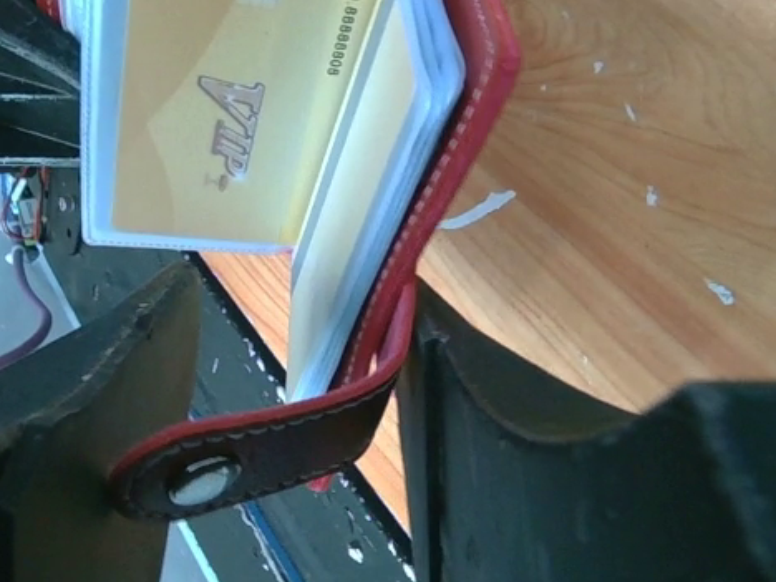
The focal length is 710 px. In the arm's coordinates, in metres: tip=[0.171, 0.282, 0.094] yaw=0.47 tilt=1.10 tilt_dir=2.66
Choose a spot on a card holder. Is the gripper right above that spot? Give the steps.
Card holder: at (257, 451)
Spot straight below the gripper: (514, 244)
Gap right in the image ≈ 0.038 m (measured in the arm's xy plane; from this camera angle, the point appears left of the landing spot)
Gap up in the image ≈ -0.013 m
Image right, in the arm's axes = (cos(yaw), sin(yaw)) = (cos(0.47), sin(0.47)) = (0.892, 0.453)
Image up, in the arm's axes = (-sin(yaw), cos(yaw)) = (-0.453, 0.892)
Move = gap right * image right + gap up * image up = 0.038 * (0.892, 0.453) + (-0.013) * (-0.453, 0.892) = (0.040, 0.006) m
Target = tip + move = (0.171, 0.282) + (0.040, 0.006) = (0.211, 0.288) m
Distance to move = sqrt(0.040^2 + 0.006^2) = 0.040 m
Lined up (within 0.02 m)? 0.040 >= 0.02, so no
